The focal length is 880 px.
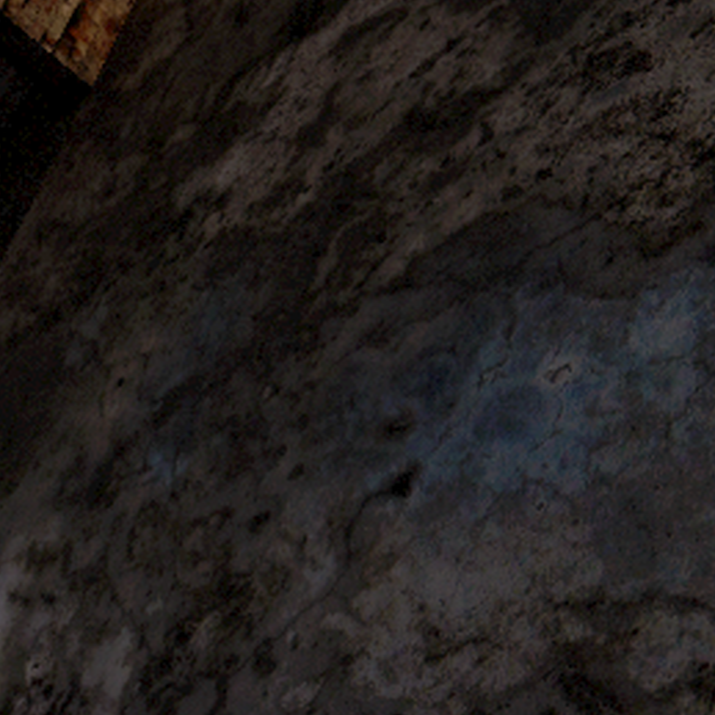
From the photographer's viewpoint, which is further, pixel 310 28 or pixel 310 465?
pixel 310 28

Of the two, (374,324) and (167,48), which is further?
(167,48)

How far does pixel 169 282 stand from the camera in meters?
3.37

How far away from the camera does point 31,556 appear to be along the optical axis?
2.96m

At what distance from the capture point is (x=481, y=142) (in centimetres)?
255

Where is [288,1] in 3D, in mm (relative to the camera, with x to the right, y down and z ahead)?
(-342, -1536, 4022)

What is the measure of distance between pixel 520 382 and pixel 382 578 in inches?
20.0

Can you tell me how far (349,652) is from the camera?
187cm

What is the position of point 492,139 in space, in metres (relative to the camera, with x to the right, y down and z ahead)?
(0.32, -0.56, 2.53)

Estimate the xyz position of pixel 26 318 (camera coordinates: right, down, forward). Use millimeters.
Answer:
(-1683, -200, 4258)

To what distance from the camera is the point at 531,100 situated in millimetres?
2509

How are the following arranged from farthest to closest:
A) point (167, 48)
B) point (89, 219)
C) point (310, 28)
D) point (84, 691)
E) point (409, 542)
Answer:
1. point (167, 48)
2. point (89, 219)
3. point (310, 28)
4. point (84, 691)
5. point (409, 542)

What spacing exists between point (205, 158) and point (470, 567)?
8.08 ft

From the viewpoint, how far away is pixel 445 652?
174 centimetres

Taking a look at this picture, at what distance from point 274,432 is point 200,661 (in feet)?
2.14

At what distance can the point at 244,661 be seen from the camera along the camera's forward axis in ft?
6.71

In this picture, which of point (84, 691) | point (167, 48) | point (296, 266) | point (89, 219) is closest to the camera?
point (84, 691)

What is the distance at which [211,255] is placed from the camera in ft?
10.7

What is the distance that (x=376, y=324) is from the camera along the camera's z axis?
241 centimetres

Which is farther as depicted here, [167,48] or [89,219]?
[167,48]

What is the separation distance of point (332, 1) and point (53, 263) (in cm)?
184

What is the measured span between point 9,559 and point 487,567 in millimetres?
2016

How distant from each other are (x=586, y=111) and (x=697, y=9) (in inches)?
11.5
